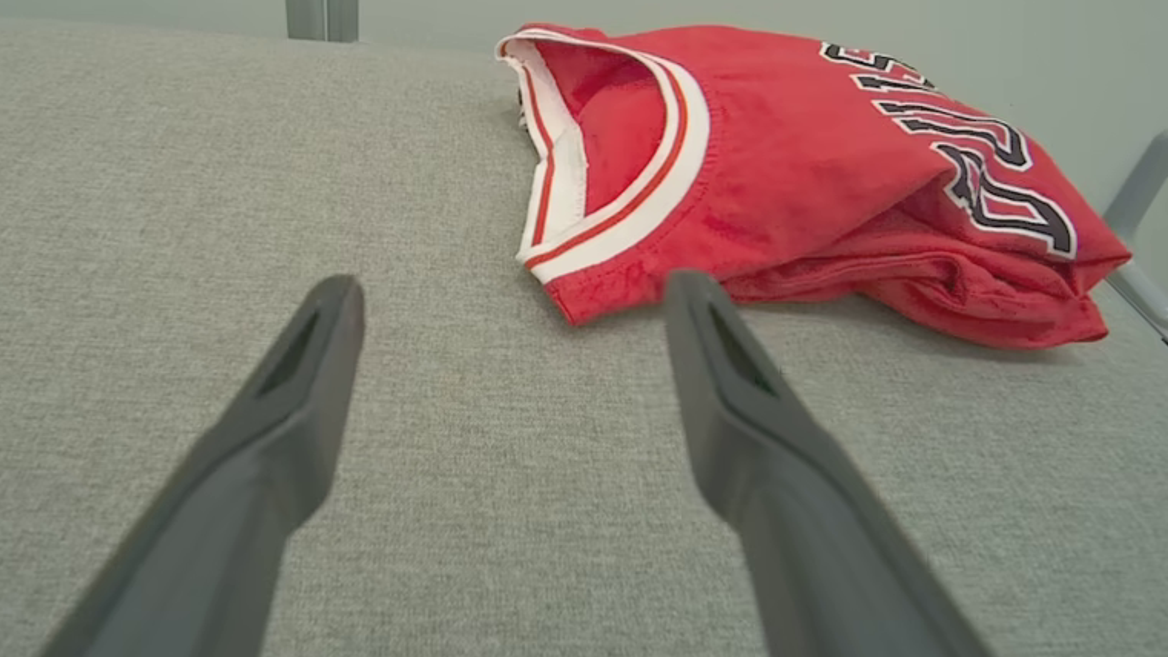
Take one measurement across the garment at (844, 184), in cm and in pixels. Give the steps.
True span ≈ 20.2 cm
Edges: (536, 168), (1081, 198)
Apparent span = √((1081 − 536)² + (198 − 168)²) = 546 px
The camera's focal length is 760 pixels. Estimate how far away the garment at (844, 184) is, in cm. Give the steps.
Depth = focal length × true span ÷ apparent span = 760 × 20.2 ÷ 546 = 28.1 cm
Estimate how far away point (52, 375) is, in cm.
22.5
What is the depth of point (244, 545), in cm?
7.0
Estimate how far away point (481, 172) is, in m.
0.340
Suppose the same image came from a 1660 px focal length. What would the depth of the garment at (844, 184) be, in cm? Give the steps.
Depth = focal length × true span ÷ apparent span = 1660 × 20.2 ÷ 546 = 61.4 cm
